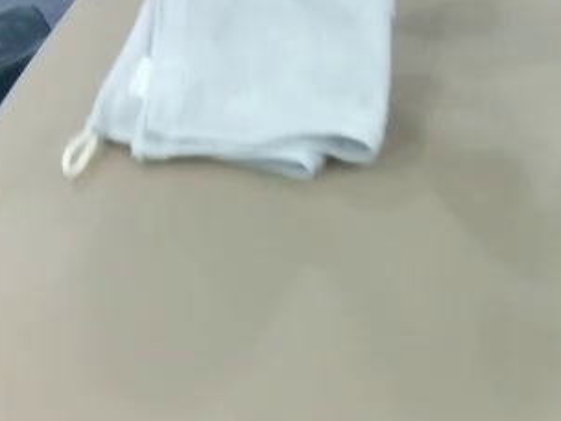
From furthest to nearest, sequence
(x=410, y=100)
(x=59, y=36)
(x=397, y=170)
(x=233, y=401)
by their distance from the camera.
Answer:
(x=59, y=36) → (x=410, y=100) → (x=397, y=170) → (x=233, y=401)

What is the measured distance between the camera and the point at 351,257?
38.7 centimetres

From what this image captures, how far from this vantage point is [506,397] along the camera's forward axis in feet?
1.060

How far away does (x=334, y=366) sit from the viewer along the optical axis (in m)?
0.340

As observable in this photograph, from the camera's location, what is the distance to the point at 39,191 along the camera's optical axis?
43.5 cm

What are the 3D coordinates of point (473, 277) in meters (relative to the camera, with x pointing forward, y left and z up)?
(0.374, -0.111, -0.037)

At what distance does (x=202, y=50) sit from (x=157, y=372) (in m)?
0.224

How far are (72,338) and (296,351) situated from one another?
12.5cm

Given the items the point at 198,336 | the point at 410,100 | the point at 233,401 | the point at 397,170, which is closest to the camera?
the point at 233,401

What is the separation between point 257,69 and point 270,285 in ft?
0.514

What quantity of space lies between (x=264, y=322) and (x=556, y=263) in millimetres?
179

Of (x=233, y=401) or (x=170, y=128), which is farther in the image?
(x=170, y=128)

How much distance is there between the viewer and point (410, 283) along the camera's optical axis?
37.3cm

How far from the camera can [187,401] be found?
0.329 meters

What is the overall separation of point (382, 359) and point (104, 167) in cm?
23.0

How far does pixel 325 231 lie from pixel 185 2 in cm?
19.5

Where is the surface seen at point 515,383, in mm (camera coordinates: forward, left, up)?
(328, -124, -89)

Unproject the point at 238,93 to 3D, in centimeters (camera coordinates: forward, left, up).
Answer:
(44.6, 2.8, 7.9)

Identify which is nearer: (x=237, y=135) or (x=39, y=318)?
(x=39, y=318)

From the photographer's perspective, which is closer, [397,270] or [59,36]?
[397,270]

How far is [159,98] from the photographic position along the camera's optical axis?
44.5 centimetres

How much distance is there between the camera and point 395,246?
1.283 feet

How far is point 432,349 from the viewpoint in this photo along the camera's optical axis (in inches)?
13.56
